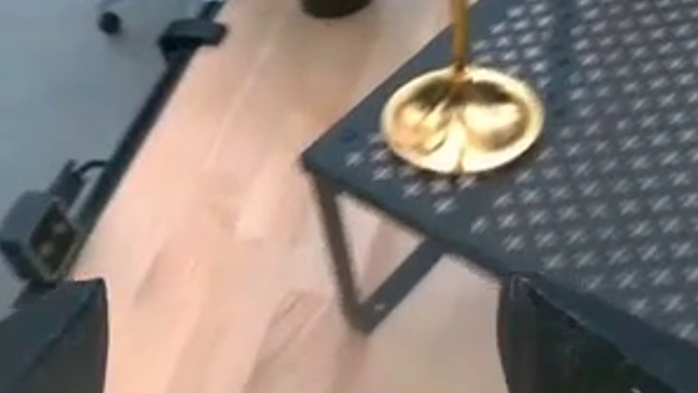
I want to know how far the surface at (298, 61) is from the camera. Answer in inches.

Somewhere near 24.5 inches.

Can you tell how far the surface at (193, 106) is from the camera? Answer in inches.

Depth: 23.6 inches.

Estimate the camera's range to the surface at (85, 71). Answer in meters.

Roughly 2.097 meters.

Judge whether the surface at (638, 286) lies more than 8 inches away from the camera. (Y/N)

Y.

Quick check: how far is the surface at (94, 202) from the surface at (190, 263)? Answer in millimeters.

Looks like 101 millimeters.

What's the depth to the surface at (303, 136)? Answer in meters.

Its depth is about 0.560 meters.

